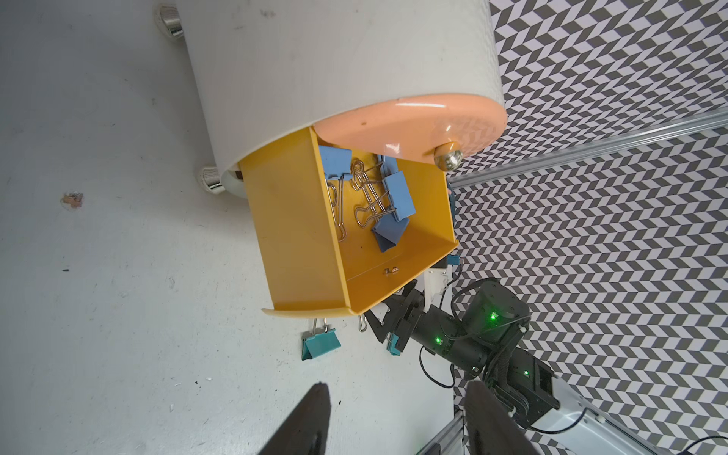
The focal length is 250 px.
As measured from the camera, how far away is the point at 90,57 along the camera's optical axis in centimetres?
19.1

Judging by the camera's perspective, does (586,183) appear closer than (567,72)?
No

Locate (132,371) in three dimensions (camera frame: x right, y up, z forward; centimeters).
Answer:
(-19.1, -9.3, 19.4)

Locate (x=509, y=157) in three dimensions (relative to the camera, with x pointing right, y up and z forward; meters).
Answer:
(0.404, 0.250, 0.808)

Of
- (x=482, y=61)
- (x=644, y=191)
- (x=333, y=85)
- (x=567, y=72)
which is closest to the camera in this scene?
(x=333, y=85)

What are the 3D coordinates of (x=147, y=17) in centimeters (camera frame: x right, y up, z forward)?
(-20.4, 18.2, 22.2)

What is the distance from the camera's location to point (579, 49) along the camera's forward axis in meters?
0.485

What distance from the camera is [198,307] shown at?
0.769ft

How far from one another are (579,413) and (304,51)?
1.413 ft

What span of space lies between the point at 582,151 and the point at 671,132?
182mm

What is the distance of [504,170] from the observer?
33.44 inches

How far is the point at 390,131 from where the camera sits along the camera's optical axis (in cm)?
15.3

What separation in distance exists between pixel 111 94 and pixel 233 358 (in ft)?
0.766

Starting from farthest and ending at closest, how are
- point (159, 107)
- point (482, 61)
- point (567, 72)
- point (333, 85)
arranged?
point (567, 72), point (159, 107), point (482, 61), point (333, 85)

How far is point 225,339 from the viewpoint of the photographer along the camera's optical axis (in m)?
0.252

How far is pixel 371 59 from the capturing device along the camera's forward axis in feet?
0.417

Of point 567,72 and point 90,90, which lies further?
point 567,72

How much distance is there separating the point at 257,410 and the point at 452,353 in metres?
0.243

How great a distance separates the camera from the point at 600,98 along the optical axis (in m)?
0.588

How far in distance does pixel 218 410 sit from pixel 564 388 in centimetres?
39.6

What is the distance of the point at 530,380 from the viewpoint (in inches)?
12.44

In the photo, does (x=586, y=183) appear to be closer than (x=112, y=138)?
No

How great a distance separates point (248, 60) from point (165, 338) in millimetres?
214
